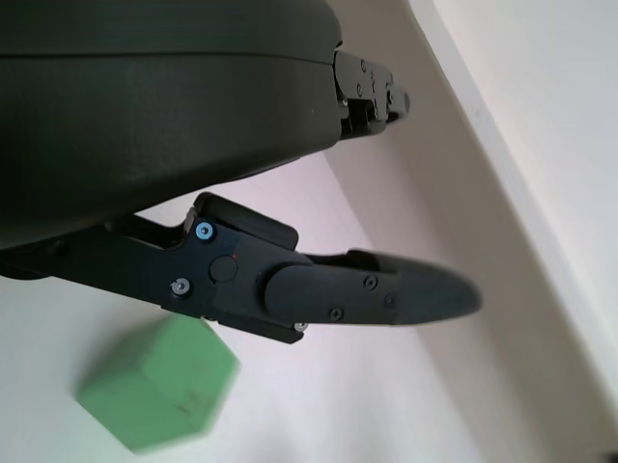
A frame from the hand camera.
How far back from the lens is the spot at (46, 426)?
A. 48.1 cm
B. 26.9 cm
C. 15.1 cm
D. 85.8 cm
C

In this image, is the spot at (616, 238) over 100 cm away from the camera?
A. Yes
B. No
B

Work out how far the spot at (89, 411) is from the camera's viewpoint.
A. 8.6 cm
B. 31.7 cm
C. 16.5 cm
C

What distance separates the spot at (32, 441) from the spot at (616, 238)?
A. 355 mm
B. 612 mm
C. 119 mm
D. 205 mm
B

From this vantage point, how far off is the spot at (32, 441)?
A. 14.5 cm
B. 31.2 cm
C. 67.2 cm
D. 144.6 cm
A

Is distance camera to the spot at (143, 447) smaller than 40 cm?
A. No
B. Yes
B

